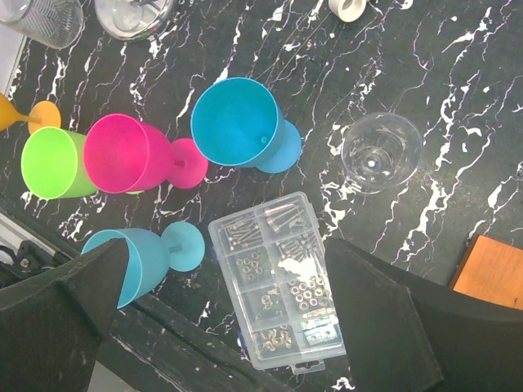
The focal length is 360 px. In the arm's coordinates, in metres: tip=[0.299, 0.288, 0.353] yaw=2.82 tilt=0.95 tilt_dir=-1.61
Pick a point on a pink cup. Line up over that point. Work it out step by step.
Pink cup: pixel (131, 158)
Spot straight below the gripper: (313, 219)
Error right in the image ~ -0.215 m
Error up in the image ~ 0.077 m
Image right, in the arm's axes = (cos(yaw), sin(yaw)) = (cos(2.82), sin(2.82)) = (-0.949, 0.316)
Image up, in the arm's axes = (-sin(yaw), cos(yaw)) = (-0.316, -0.949)
Move = error right * image right + error up * image up = -0.215 * (-0.949, 0.316) + 0.077 * (-0.316, -0.949) = (0.180, -0.141) m
Goal = tip + move = (0.299, 0.288) + (0.180, -0.141) = (0.479, 0.147) m
Distance to move = sqrt(0.180**2 + (-0.141)**2) = 0.229 m
Already lined up (within 0.02 m)? 0.229 >= 0.02, so no
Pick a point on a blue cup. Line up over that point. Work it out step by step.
Blue cup: pixel (245, 136)
Spot straight below the gripper: (313, 219)
Error right in the image ~ -0.077 m
Error up in the image ~ 0.100 m
Image right, in the arm's axes = (cos(yaw), sin(yaw)) = (cos(2.82), sin(2.82)) = (-0.949, 0.316)
Image up, in the arm's axes = (-sin(yaw), cos(yaw)) = (-0.316, -0.949)
Move = error right * image right + error up * image up = -0.077 * (-0.949, 0.316) + 0.100 * (-0.316, -0.949) = (0.041, -0.119) m
Goal = tip + move = (0.299, 0.288) + (0.041, -0.119) = (0.340, 0.169) m
Distance to move = sqrt(0.041**2 + (-0.119)**2) = 0.126 m
Already lined up (within 0.02 m)? 0.126 >= 0.02, so no
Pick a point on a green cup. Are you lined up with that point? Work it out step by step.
Green cup: pixel (55, 175)
Spot straight below the gripper: (313, 219)
Error right in the image ~ -0.301 m
Error up in the image ~ 0.056 m
Image right, in the arm's axes = (cos(yaw), sin(yaw)) = (cos(2.82), sin(2.82)) = (-0.949, 0.316)
Image up, in the arm's axes = (-sin(yaw), cos(yaw)) = (-0.316, -0.949)
Move = error right * image right + error up * image up = -0.301 * (-0.949, 0.316) + 0.056 * (-0.316, -0.949) = (0.268, -0.148) m
Goal = tip + move = (0.299, 0.288) + (0.268, -0.148) = (0.567, 0.140) m
Distance to move = sqrt(0.268**2 + (-0.148)**2) = 0.306 m
Lined up (within 0.02 m)? 0.306 >= 0.02, so no
